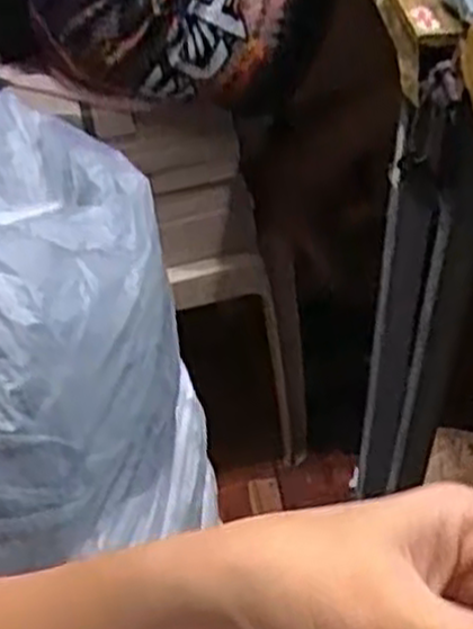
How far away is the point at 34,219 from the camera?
0.562 m

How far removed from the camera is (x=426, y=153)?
1.977 ft

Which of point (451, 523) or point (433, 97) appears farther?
point (433, 97)

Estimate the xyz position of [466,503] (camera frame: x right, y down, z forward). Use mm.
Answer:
(58, 47, 219)

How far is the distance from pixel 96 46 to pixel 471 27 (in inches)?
21.38

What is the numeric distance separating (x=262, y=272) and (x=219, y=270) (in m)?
0.058

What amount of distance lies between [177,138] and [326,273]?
0.944 ft

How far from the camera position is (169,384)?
549 mm

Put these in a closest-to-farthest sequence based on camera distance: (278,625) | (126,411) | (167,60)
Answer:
(278,625) < (126,411) < (167,60)

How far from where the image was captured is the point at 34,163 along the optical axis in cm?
59.7

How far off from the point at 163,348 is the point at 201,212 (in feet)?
2.112

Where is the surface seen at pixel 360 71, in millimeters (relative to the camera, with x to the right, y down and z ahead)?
(134, -254, 1003)

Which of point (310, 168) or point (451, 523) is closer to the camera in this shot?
point (451, 523)

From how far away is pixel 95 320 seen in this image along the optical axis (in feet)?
1.474

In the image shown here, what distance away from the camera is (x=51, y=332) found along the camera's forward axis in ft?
1.398

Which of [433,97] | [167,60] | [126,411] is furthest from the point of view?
[167,60]

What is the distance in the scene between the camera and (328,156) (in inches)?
43.80

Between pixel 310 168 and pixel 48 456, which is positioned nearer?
pixel 48 456

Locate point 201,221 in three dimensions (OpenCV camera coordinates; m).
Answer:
(-0.043, -0.114, 1.174)

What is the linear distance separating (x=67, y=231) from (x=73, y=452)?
0.534 ft

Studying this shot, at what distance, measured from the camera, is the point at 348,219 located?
118.7 centimetres

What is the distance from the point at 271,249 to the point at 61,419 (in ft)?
2.668

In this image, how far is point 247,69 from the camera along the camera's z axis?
97.0 cm
